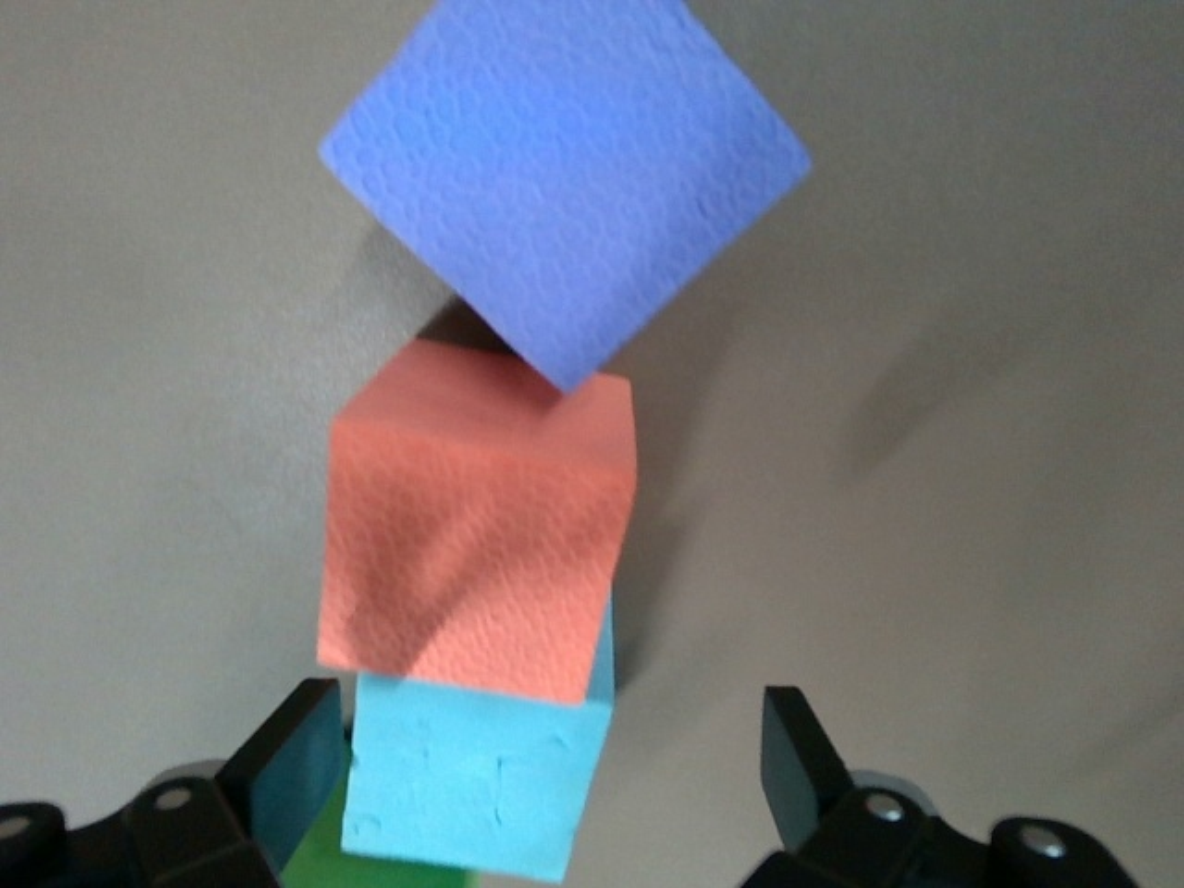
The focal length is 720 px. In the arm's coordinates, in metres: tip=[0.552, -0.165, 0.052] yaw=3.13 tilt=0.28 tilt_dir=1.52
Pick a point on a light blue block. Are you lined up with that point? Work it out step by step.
Light blue block: pixel (480, 787)
Going straight down, the gripper lands at: (553, 718)
Gap right in the image ≈ -0.019 m
Gap up in the image ≈ -0.021 m
Image right, in the arm's axes = (cos(yaw), sin(yaw)) = (cos(3.13), sin(3.13)) = (-1.000, 0.012)
Image up, in the arm's axes = (-sin(yaw), cos(yaw)) = (-0.012, -1.000)
Move = gap right · image right + gap up · image up = -0.019 · (-1.000, 0.012) + (-0.021) · (-0.012, -1.000) = (0.019, 0.021) m
Goal = tip + move = (0.552, -0.165) + (0.019, 0.021) = (0.571, -0.144) m
Distance to move = √(0.019² + 0.021²) = 0.028 m
Lined up (within 0.02 m)? 0.028 ≥ 0.02, so no
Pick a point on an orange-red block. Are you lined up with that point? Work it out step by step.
Orange-red block: pixel (480, 537)
Going straight down, the gripper lands at: (553, 718)
Gap right in the image ≈ -0.013 m
Gap up in the image ≈ 0.050 m
Image right, in the arm's axes = (cos(yaw), sin(yaw)) = (cos(3.13), sin(3.13)) = (-1.000, 0.012)
Image up, in the arm's axes = (-sin(yaw), cos(yaw)) = (-0.012, -1.000)
Move = gap right · image right + gap up · image up = -0.013 · (-1.000, 0.012) + 0.050 · (-0.012, -1.000) = (0.012, -0.050) m
Goal = tip + move = (0.552, -0.165) + (0.012, -0.050) = (0.564, -0.215) m
Distance to move = √(0.012² + (-0.050)²) = 0.051 m
Lined up (within 0.02 m)? 0.051 ≥ 0.02, so no
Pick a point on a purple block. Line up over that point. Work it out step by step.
Purple block: pixel (563, 169)
Going straight down, the gripper lands at: (553, 718)
Gap right in the image ≈ 0.007 m
Gap up in the image ≈ 0.118 m
Image right, in the arm's axes = (cos(yaw), sin(yaw)) = (cos(3.13), sin(3.13)) = (-1.000, 0.012)
Image up, in the arm's axes = (-sin(yaw), cos(yaw)) = (-0.012, -1.000)
Move = gap right · image right + gap up · image up = 0.007 · (-1.000, 0.012) + 0.118 · (-0.012, -1.000) = (-0.008, -0.118) m
Goal = tip + move = (0.552, -0.165) + (-0.008, -0.118) = (0.544, -0.283) m
Distance to move = √((-0.008)² + (-0.118)²) = 0.118 m
Already lined up (within 0.02 m)? 0.118 ≥ 0.02, so no
